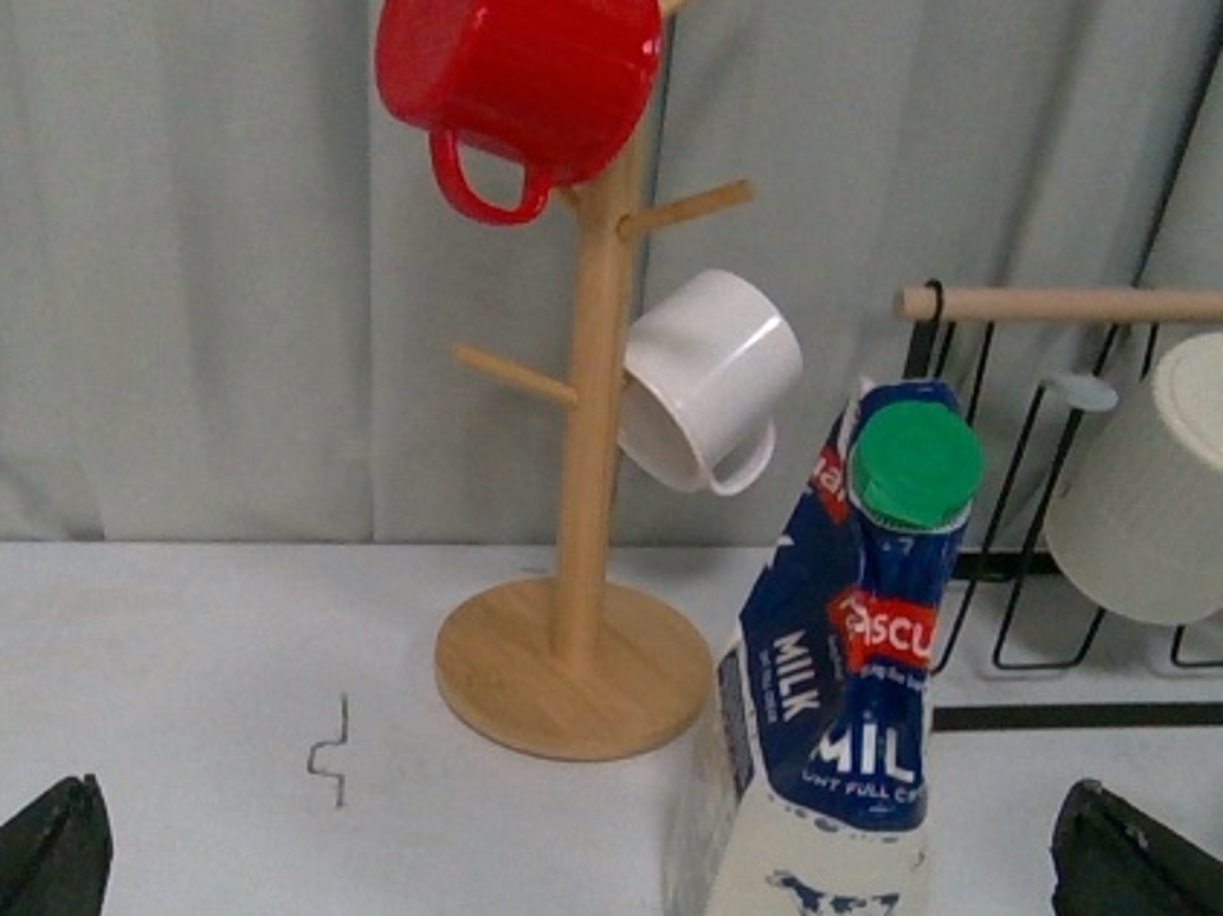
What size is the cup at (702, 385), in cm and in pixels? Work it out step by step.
True size: about 9.2 cm
Opposite edges: (667, 486), (741, 279)
Size in pixels = sqrt((741 - 667)^2 + (486 - 279)^2) = 220 px
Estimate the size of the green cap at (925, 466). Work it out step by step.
True size: about 3.0 cm
Opposite edges: (855, 443), (978, 484)
Size in pixels = sqrt((978 - 855)^2 + (484 - 443)^2) = 130 px
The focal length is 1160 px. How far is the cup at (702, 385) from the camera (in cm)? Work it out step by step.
Depth = focal length * true size / size in pixels = 1160 * 9.2 / 220 = 48.5 cm
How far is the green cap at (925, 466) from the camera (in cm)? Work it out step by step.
Depth = focal length * true size / size in pixels = 1160 * 3.0 / 130 = 26.8 cm
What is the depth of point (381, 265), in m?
0.51
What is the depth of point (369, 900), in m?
0.42
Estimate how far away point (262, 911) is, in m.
0.41
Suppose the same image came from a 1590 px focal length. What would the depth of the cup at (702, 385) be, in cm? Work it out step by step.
Depth = focal length * true size / size in pixels = 1590 * 9.2 / 220 = 66.5 cm
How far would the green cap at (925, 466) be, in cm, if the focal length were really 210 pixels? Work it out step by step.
Depth = focal length * true size / size in pixels = 210 * 3.0 / 130 = 4.8 cm
